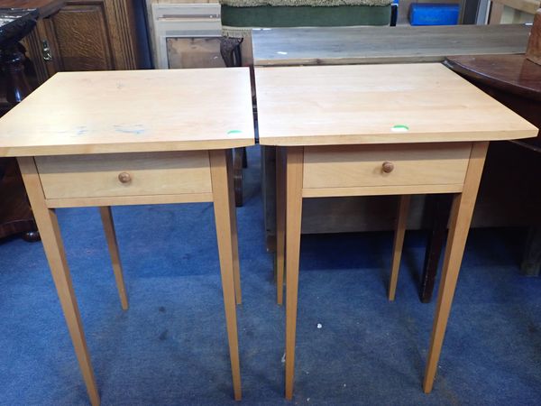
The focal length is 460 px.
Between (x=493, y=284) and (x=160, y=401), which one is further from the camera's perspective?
(x=493, y=284)

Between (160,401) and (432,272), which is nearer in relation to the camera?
(160,401)

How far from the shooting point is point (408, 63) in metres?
1.22

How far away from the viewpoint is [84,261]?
1620 millimetres

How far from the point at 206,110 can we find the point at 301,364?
2.38 feet

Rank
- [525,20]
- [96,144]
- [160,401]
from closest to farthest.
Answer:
1. [96,144]
2. [160,401]
3. [525,20]

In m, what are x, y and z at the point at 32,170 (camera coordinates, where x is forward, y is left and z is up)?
(0.81, 0.42, 0.06)

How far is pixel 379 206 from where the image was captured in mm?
1457

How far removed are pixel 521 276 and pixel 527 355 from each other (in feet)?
1.19

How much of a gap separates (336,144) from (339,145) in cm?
2

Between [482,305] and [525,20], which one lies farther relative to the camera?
[525,20]

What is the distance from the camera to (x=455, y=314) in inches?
54.4

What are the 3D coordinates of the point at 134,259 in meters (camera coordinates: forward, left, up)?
(1.64, 0.49, -0.20)

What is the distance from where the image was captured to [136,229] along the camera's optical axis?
1.81 meters

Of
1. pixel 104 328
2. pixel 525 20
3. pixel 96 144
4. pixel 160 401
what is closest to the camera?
pixel 96 144

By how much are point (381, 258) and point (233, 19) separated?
1203 mm

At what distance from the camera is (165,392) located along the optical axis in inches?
45.1

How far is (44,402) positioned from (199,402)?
38cm

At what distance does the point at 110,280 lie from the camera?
153cm

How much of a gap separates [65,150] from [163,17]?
2.45m

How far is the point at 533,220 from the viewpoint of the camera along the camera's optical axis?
1.45m

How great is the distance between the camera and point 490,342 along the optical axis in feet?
4.20

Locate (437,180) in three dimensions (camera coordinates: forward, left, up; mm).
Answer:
(873, -320, 42)
